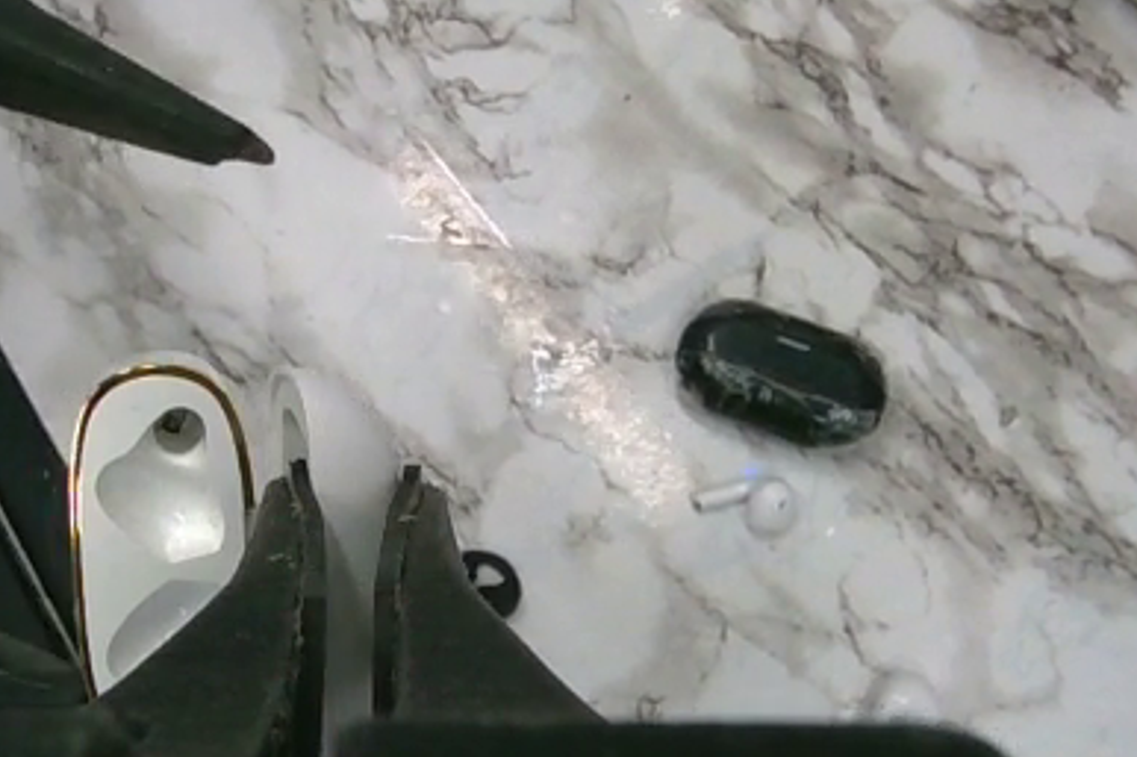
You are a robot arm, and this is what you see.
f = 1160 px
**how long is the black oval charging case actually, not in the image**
6.6 centimetres.

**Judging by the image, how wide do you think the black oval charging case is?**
3.8 centimetres.

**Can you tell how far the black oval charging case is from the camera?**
36.3 centimetres.

